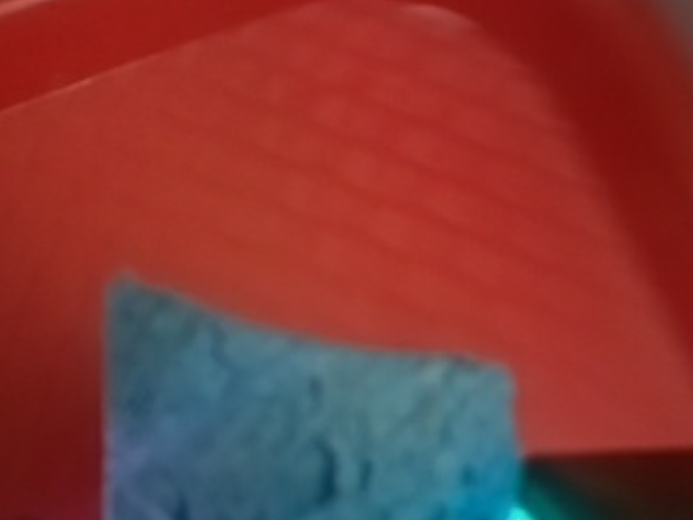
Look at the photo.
1. Given 4 inches, is the surface at column 455, row 289 nearer the camera than that? True or false?
false
2. Where along the depth axis is the surface at column 528, row 172, counting from the camera? Answer in a sentence.
The distance from the camera to the surface at column 528, row 172 is 5.9 inches.
3. Give the depth of the surface at column 469, row 208 relative to the camera. Answer in a sentence.
The photo places the surface at column 469, row 208 at a depth of 5.8 inches.
4. what is distance of the surface at column 218, row 133 to the camera
Answer in a sentence.
In camera coordinates, the surface at column 218, row 133 has a depth of 5.5 inches.
5. Give the 3D distance separating the surface at column 355, row 45 and the surface at column 218, row 133. Reply in plain English.
Straight-line distance, the surface at column 355, row 45 to the surface at column 218, row 133: 1.2 inches.
6. Are the camera and the surface at column 355, row 45 less than 8 inches apart? True or false?
true
7. Where along the depth axis is the surface at column 71, row 245, counting from the camera? Answer in a sentence.
The camera's distance to the surface at column 71, row 245 comes out to 5.1 inches.
8. Compute the depth of the surface at column 416, row 152 in camera coordinates. Answer in a sentence.
The surface at column 416, row 152 appears at a camera distance of 5.8 inches.
